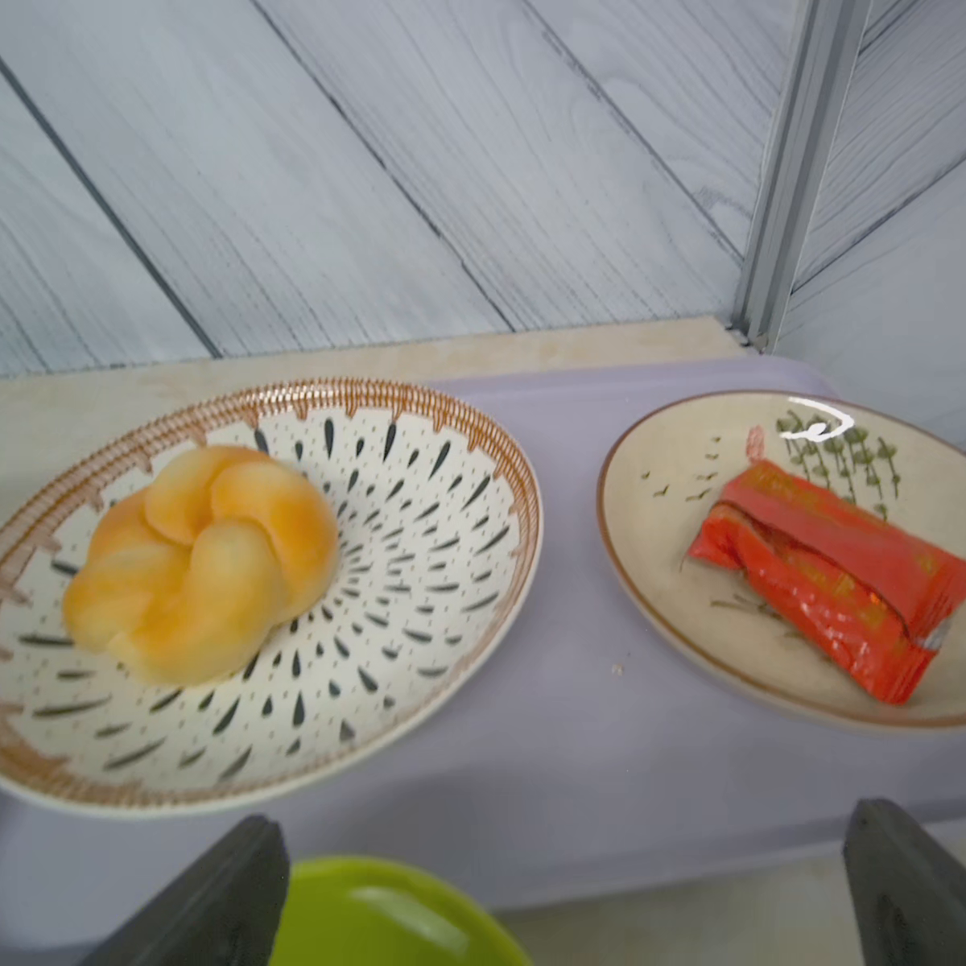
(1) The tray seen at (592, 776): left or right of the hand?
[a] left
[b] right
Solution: b
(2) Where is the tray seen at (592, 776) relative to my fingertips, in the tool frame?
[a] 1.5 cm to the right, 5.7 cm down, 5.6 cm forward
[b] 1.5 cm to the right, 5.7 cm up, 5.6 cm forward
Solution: a
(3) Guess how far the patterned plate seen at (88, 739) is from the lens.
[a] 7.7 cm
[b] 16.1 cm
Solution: b
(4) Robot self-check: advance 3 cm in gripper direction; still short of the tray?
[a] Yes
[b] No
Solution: a
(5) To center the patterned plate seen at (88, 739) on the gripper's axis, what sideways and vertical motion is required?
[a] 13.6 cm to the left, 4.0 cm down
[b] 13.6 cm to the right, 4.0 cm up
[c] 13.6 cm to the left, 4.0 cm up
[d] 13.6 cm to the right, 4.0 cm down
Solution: a
